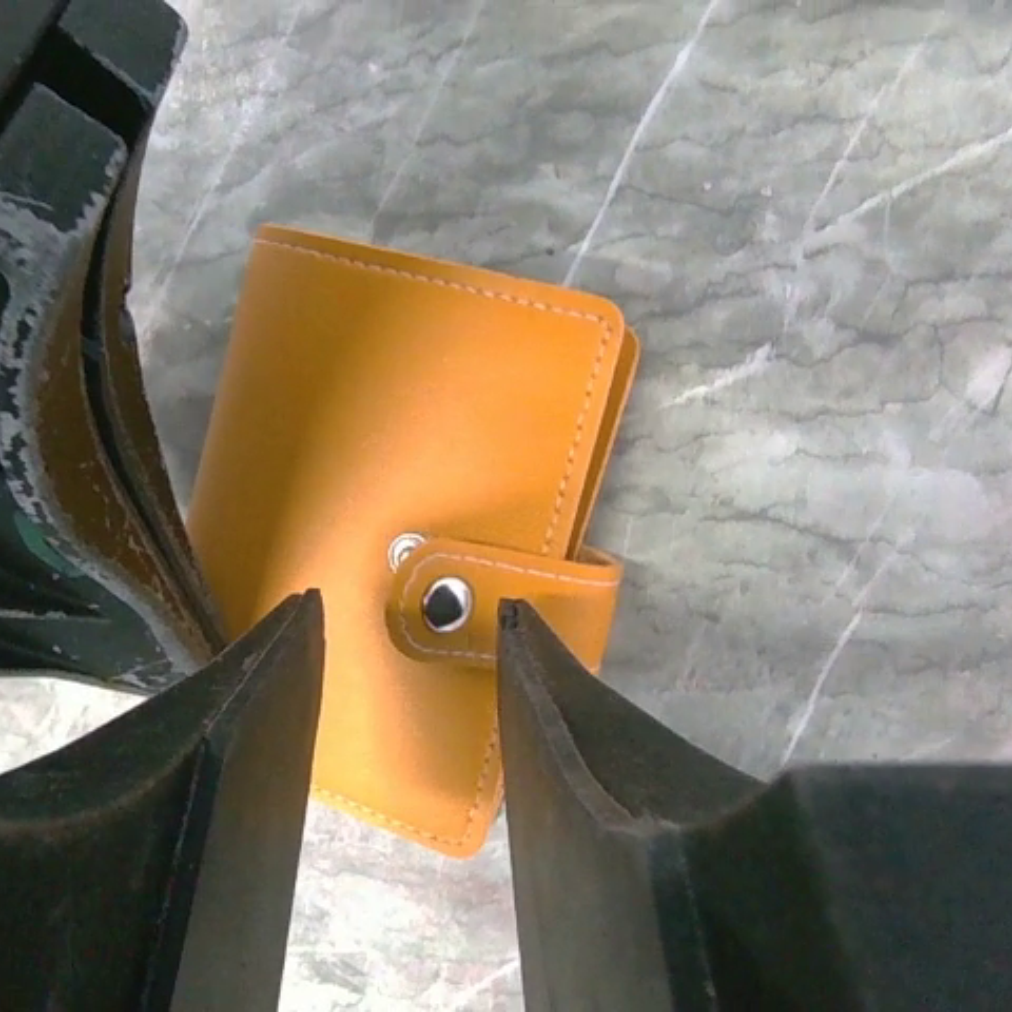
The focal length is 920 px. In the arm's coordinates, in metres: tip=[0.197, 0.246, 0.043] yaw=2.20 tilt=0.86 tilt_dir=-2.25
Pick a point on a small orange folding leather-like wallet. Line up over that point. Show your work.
Small orange folding leather-like wallet: at (424, 384)
Where the gripper would land: (419, 608)
Error right in the image ≈ -0.002 m
Error up in the image ≈ 0.038 m
Image right, in the arm's axes = (cos(yaw), sin(yaw)) = (cos(2.20), sin(2.20)) = (-0.589, 0.808)
Image up, in the arm's axes = (-sin(yaw), cos(yaw)) = (-0.808, -0.589)
Move = error right × image right + error up × image up = -0.002 × (-0.589, 0.808) + 0.038 × (-0.808, -0.589) = (-0.030, -0.024) m
Target = tip + move = (0.197, 0.246) + (-0.030, -0.024) = (0.167, 0.222) m
Length of the move = √((-0.030)² + (-0.024)²) = 0.038 m
Lined up before the move (within 0.02 m)? 0.038 ≥ 0.02, so no
